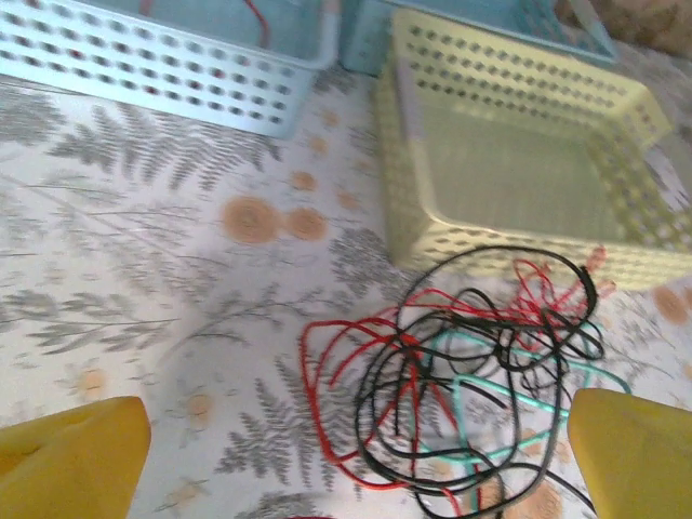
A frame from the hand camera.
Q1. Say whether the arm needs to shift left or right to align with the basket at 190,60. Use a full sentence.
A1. Relative to the gripper, the basket at 190,60 is on the left.

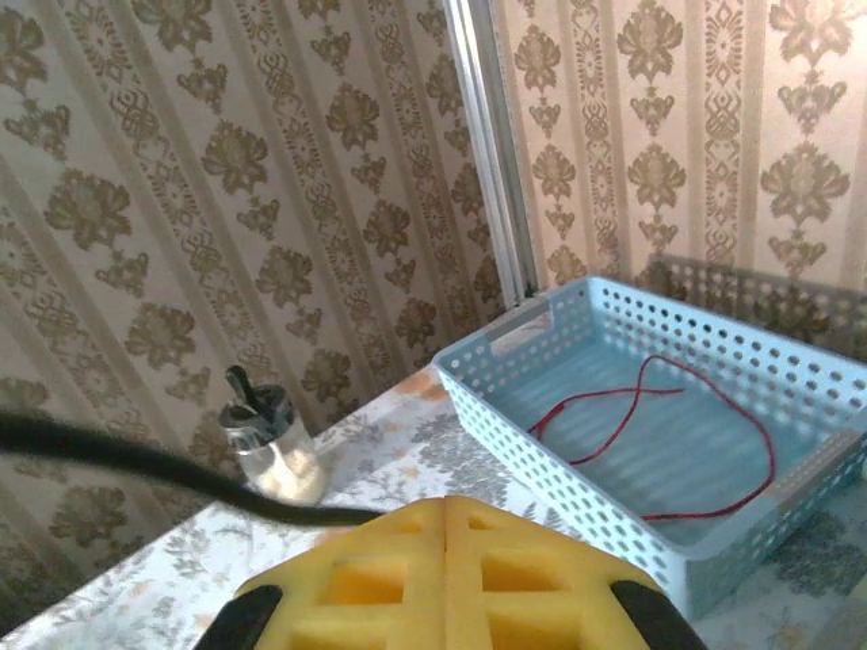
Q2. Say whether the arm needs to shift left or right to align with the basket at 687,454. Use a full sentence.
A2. Relative to the gripper, the basket at 687,454 is on the right.

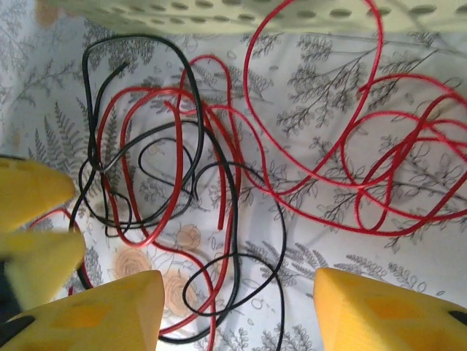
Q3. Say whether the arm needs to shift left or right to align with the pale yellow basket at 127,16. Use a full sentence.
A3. Relative to the gripper, the pale yellow basket at 127,16 is on the left.

